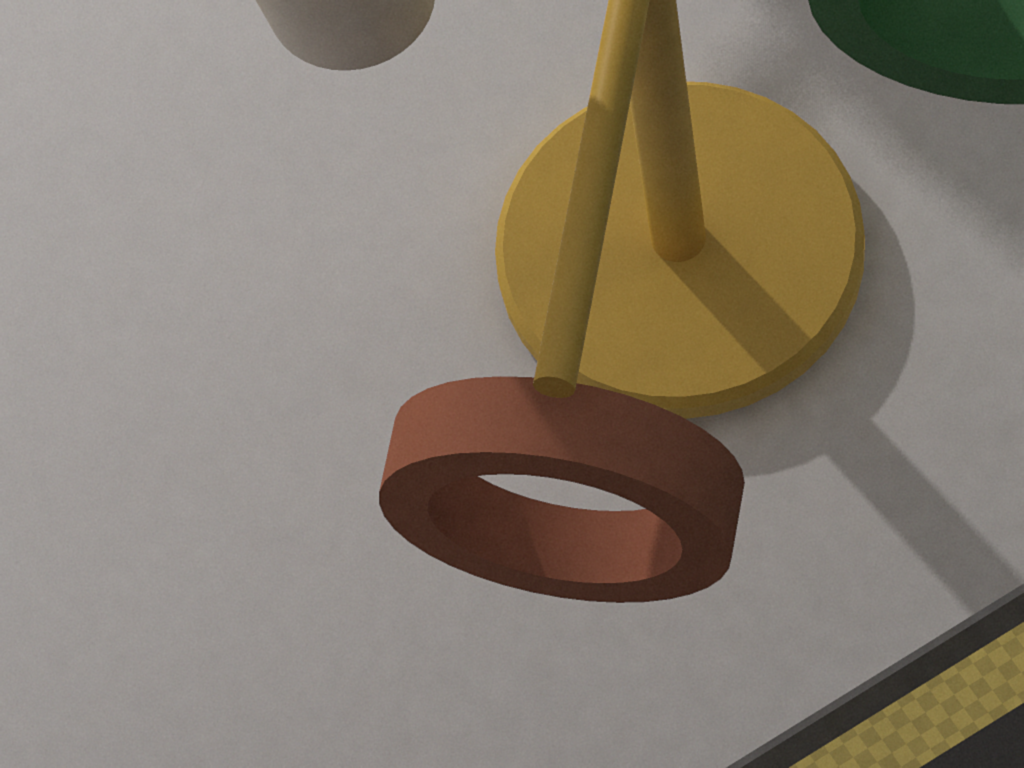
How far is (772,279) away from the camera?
1326 mm

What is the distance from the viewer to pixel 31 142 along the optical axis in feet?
4.58

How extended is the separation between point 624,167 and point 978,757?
2.079 ft

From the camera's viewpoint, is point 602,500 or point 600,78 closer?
point 600,78

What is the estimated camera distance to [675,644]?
1.29 meters

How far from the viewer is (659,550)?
117.5 cm

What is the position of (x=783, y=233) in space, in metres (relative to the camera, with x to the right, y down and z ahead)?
(0.092, -0.051, 1.333)

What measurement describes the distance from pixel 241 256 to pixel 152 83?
0.08 meters

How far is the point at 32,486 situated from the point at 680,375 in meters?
0.22

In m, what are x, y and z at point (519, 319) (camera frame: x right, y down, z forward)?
(0.003, -0.022, 1.330)

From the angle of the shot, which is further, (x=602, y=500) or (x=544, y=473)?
(x=602, y=500)

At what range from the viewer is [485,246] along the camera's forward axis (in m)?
1.36

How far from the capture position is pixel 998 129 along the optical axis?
1358 millimetres

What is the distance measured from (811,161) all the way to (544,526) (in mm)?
212

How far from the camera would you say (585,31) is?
139.2cm

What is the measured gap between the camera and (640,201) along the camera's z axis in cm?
134.4

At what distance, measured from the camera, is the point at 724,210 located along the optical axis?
4.393ft

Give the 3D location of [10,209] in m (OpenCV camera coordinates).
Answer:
(-0.177, -0.061, 1.384)

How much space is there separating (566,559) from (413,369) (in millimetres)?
169

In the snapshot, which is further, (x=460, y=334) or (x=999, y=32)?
(x=460, y=334)
